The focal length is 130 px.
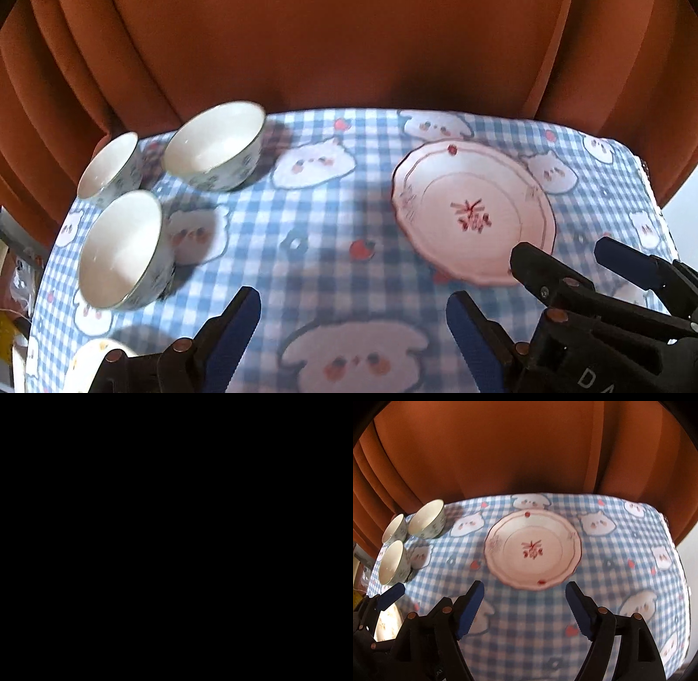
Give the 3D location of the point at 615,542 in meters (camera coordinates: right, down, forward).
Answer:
(0.211, -0.013, 0.255)

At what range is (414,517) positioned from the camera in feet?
0.906

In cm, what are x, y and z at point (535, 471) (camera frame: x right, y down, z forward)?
(2.8, -20.1, 30.1)

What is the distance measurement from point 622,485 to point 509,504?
351mm

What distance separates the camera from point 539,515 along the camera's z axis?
278 millimetres

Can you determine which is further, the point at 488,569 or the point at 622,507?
the point at 622,507

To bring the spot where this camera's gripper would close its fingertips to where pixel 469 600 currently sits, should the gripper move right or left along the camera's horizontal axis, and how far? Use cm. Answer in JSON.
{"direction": "left", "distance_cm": 3.9}

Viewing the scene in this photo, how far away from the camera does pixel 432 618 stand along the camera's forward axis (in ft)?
0.209

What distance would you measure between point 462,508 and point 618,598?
1.512 ft

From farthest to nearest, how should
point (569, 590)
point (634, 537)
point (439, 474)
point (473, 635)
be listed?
point (439, 474), point (634, 537), point (473, 635), point (569, 590)

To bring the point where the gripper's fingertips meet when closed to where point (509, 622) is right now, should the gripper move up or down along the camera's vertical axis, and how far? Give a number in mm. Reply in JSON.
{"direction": "down", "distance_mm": 85}

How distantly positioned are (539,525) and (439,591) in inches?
10.09

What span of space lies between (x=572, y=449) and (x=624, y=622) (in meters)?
0.328

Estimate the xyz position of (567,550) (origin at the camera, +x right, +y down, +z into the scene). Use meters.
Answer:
(0.078, 0.003, 0.235)

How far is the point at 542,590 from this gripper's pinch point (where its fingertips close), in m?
0.101

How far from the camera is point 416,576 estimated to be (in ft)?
0.820

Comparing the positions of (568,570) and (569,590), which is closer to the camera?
(569,590)

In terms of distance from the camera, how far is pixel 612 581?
0.209 metres

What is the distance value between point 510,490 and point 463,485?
147 mm

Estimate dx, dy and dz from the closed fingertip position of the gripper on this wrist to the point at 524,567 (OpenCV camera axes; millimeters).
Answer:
(0, -2, 109)

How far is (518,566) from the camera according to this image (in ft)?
0.787

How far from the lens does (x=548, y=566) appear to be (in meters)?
0.237

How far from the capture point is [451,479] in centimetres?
31.4

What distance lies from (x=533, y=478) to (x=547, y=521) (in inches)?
5.57

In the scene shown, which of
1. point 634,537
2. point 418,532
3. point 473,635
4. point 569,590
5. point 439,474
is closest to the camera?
point 569,590

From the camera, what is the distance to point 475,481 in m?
0.330

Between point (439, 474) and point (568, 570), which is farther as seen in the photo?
point (439, 474)
